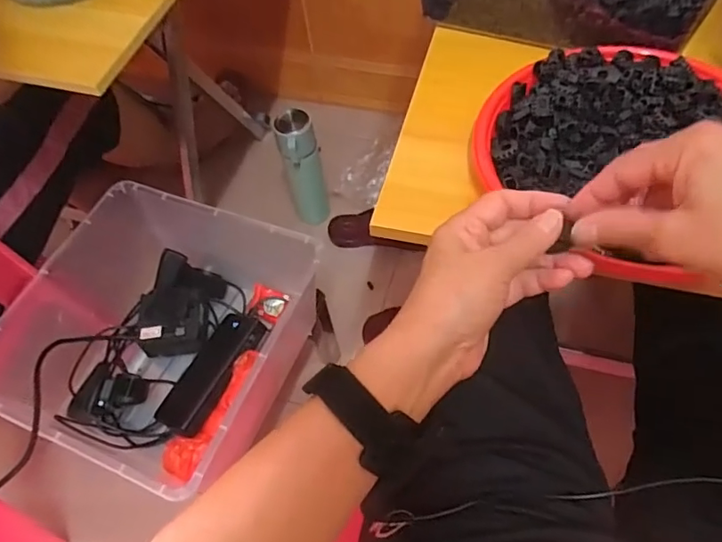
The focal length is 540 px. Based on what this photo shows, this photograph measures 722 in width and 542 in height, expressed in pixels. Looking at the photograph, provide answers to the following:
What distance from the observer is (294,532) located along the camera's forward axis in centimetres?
27.1

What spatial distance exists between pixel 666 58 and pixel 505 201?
260 millimetres

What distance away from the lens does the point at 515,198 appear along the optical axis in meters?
0.339

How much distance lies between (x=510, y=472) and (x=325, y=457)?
0.190 m

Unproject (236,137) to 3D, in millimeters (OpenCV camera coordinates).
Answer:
(-283, -302, 1216)

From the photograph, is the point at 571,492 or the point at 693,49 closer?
the point at 571,492

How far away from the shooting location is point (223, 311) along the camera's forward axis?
29.28 inches

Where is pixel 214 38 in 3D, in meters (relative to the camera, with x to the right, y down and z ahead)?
(-0.315, -0.498, 1.150)

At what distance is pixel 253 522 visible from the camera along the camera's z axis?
0.261 m

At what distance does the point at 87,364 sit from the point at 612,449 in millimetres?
666

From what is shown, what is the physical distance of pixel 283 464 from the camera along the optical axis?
27.1cm

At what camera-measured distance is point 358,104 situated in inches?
50.33

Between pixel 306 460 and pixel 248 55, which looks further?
pixel 248 55

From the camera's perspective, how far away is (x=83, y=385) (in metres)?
0.663

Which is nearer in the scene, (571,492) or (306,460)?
(306,460)

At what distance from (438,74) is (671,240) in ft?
1.084

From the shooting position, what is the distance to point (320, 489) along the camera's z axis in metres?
0.271

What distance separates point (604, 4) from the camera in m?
0.486

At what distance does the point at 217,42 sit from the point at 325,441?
1099 mm

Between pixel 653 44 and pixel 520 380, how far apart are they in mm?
325

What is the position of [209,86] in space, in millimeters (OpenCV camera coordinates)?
(-287, -348, 1014)

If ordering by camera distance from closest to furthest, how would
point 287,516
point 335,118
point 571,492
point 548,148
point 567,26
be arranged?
point 287,516
point 571,492
point 548,148
point 567,26
point 335,118

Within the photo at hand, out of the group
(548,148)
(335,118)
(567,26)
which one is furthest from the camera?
(335,118)
